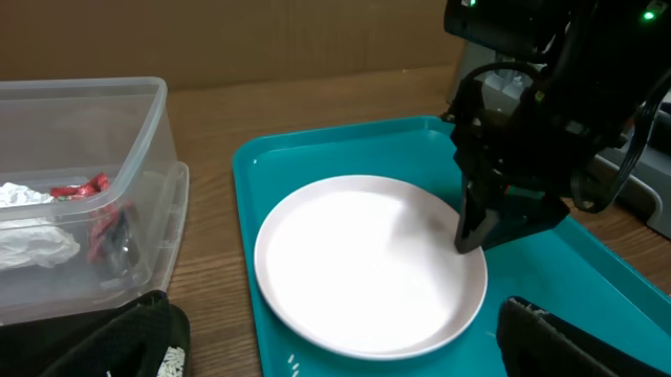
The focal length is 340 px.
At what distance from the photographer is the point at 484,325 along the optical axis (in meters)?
0.251

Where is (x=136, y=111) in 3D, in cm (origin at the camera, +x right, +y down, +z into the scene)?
(-19.3, -7.6, 32.7)

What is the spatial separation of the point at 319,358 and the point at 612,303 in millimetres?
238

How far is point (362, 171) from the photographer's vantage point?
1.292 ft

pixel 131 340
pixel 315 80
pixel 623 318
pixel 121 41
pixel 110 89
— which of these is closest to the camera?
pixel 131 340

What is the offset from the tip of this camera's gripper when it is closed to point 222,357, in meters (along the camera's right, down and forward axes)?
(-0.075, 0.079, 0.132)

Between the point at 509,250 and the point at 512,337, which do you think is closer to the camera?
the point at 512,337

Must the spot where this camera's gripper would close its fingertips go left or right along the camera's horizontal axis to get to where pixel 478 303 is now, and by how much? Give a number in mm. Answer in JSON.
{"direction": "right", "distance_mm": 103}

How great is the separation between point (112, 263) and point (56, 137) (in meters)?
0.189

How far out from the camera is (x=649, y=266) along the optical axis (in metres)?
0.304

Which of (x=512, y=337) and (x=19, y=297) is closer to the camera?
(x=512, y=337)

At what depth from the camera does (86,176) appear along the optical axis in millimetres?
362

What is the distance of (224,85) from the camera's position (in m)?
0.575

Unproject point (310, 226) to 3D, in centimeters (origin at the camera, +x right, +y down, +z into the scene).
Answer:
(-2.4, 3.4, 31.6)

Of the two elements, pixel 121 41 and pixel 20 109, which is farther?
pixel 121 41

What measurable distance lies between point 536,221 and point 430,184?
0.145m

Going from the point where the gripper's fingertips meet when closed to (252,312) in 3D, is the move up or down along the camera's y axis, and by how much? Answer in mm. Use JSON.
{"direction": "down", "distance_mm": 59}

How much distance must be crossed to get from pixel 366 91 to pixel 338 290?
0.396m

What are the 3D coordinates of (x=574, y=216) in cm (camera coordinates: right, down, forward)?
(24.7, 2.8, 35.1)

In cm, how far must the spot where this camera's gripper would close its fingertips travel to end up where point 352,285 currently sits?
18.0

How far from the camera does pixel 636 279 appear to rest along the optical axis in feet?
0.898

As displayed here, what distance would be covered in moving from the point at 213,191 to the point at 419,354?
255mm

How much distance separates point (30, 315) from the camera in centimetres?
22.4

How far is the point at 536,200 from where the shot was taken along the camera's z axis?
9.03 inches

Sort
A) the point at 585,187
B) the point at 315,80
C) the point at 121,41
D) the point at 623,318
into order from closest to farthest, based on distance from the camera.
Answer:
the point at 585,187 < the point at 623,318 < the point at 121,41 < the point at 315,80

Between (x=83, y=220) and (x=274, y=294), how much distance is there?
0.131 m

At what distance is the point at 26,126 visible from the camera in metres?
0.321
